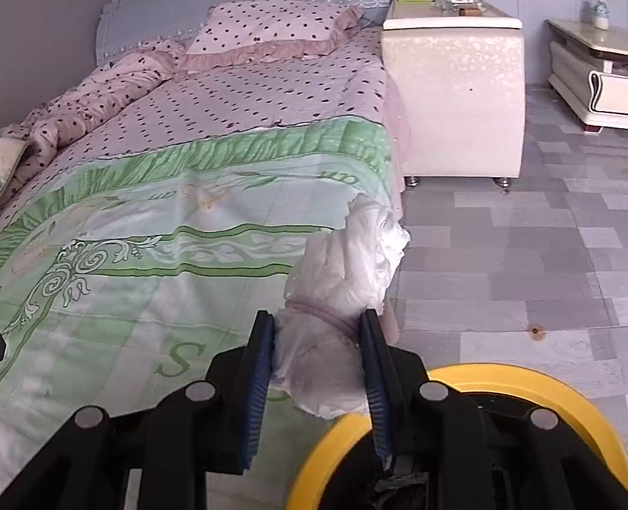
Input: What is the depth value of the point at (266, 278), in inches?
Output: ~17 in
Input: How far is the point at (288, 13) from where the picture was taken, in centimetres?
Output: ~141 cm
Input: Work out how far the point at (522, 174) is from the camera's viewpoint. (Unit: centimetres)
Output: ~126 cm
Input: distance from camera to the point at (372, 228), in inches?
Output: ~5 in
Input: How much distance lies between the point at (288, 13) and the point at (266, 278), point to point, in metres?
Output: ~1.47 m
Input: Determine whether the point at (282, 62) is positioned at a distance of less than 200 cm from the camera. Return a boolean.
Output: True
